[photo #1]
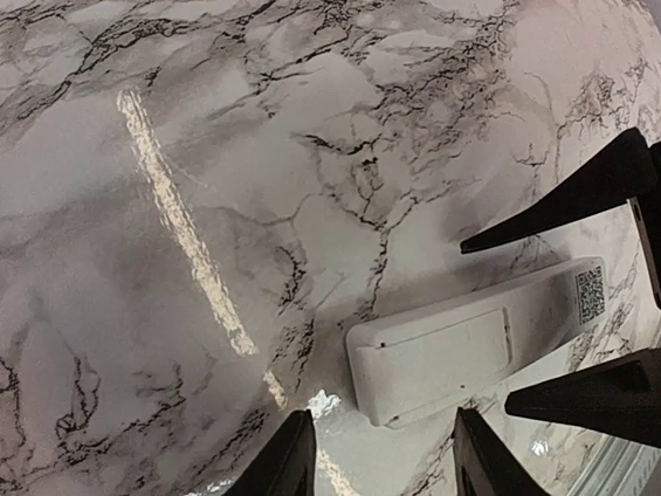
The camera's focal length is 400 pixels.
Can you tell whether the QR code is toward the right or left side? right
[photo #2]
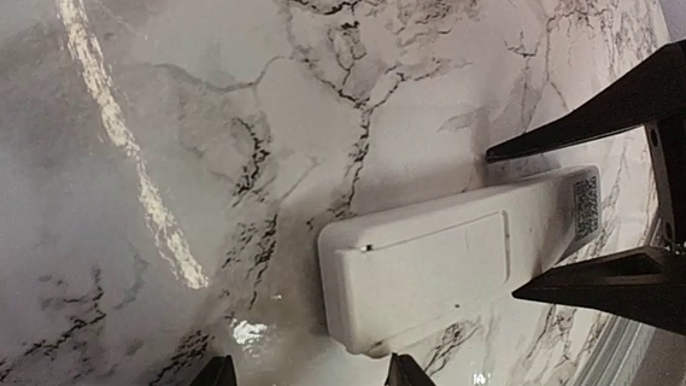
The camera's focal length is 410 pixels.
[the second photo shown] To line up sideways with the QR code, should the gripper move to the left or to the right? right
